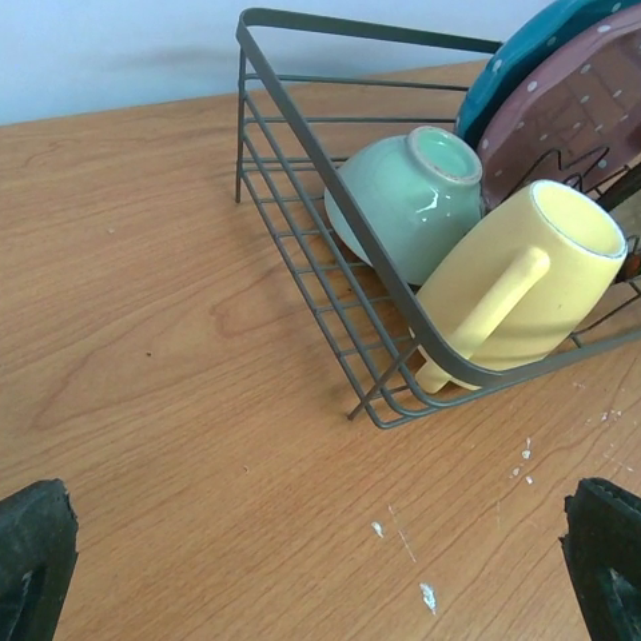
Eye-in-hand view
[request] In the camera image, if the gripper moves a little to the right, is it moving toward or away from the glossy yellow mug?
[reply] Toward.
[request] Pulling the glossy yellow mug to centre it in the picture: is the leading edge its left or right side?
[reply] Left.
